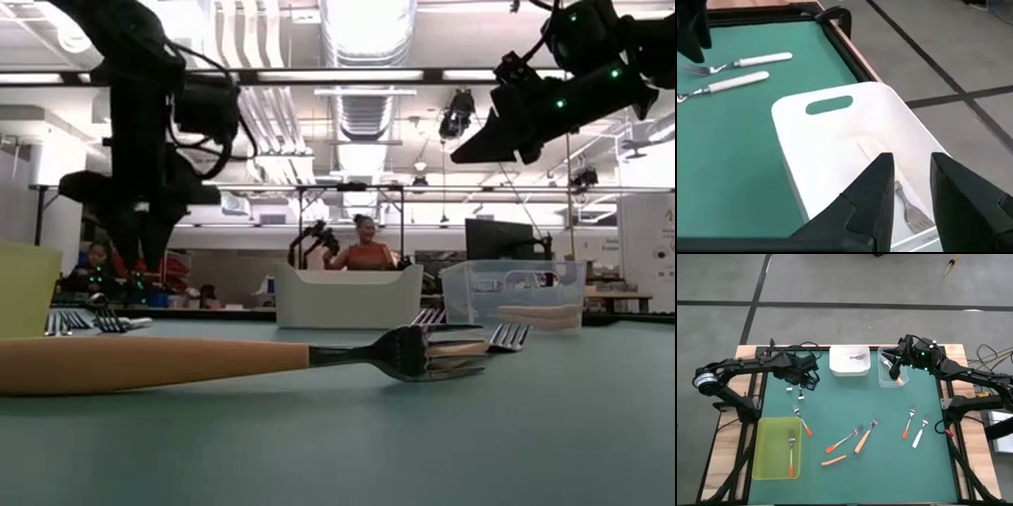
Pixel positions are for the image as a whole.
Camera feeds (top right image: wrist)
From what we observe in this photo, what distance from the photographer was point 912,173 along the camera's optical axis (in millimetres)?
381

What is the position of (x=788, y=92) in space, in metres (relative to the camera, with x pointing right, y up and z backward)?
(-0.081, 0.049, -0.498)

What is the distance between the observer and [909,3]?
3.061 meters

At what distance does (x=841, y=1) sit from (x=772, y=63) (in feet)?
8.597

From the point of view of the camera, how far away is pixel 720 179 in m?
0.377

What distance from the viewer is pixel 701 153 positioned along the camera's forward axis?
1.325 ft

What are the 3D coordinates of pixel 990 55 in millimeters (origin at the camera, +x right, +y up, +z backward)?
(1110, 539, -2385)

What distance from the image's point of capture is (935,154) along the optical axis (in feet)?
0.333

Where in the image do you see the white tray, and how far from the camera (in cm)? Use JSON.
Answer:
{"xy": [834, 153], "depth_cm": 41.0}

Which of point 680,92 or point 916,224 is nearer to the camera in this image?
point 916,224

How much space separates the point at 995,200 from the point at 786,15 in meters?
0.668

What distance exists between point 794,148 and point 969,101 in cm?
176.3

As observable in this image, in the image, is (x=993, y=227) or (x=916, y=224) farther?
(x=916, y=224)

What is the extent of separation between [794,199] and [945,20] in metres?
2.811

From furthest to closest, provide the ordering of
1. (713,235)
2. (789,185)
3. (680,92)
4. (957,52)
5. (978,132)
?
(957,52), (978,132), (680,92), (789,185), (713,235)

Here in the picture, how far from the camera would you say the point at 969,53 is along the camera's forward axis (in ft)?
7.807

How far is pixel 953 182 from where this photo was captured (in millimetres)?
81

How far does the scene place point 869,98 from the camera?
1.299ft
